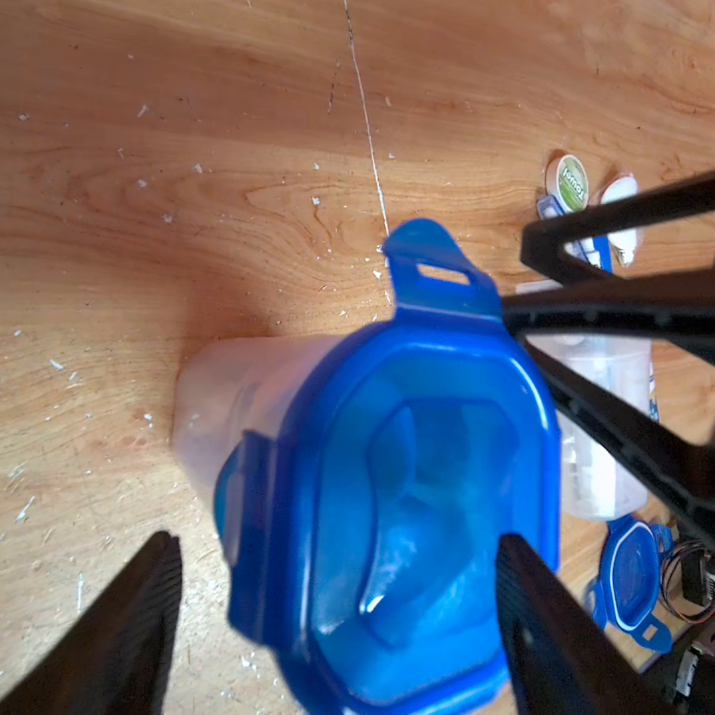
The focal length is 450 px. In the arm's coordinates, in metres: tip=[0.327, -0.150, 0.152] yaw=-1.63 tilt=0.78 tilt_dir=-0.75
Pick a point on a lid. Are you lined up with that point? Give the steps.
Lid: pixel (310, 536)
Going straight down, the gripper lands at: (340, 551)
Offset right in the picture ≈ -0.007 m
Offset up in the picture ≈ 0.005 m
Picture right, in the arm's axes = (cos(yaw), sin(yaw)) = (cos(-1.63), sin(-1.63)) = (-0.059, -0.998)
Picture up, in the arm's axes = (-sin(yaw), cos(yaw)) = (0.998, -0.059)
Move = offset right × picture right + offset up × picture up = -0.007 × (-0.059, -0.998) + 0.005 × (0.998, -0.059) = (0.005, 0.007) m
New position = tip + move = (0.327, -0.150) + (0.005, 0.007) = (0.332, -0.143) m
Length of the move = √(0.005² + 0.007²) = 0.009 m
Lined up (within 0.02 m)? 0.009 < 0.02, so yes
